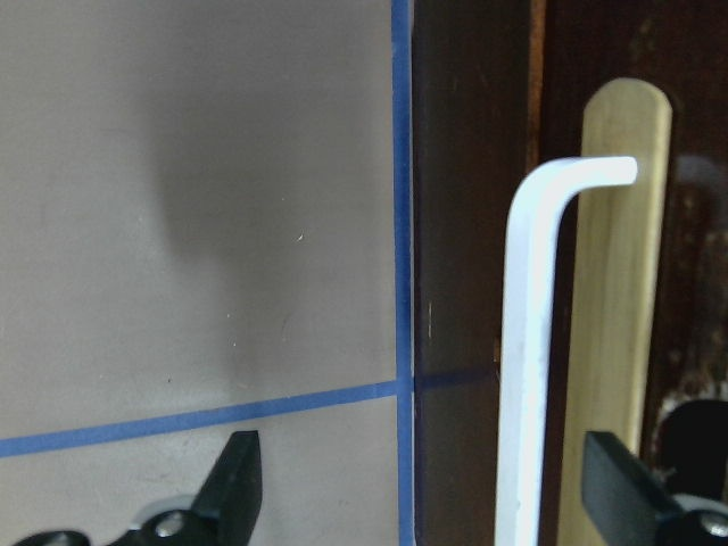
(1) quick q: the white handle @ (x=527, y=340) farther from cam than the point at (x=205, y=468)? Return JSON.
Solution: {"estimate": false}
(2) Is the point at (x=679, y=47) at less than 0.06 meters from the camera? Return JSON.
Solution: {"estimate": false}
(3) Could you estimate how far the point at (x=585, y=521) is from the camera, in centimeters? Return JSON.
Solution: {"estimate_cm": 18.0}
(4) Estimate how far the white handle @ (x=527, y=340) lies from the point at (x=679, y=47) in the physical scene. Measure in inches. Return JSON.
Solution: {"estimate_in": 3.4}
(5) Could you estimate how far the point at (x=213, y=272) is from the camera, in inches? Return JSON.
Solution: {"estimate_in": 11.6}
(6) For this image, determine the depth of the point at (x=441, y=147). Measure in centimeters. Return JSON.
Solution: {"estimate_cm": 27.0}
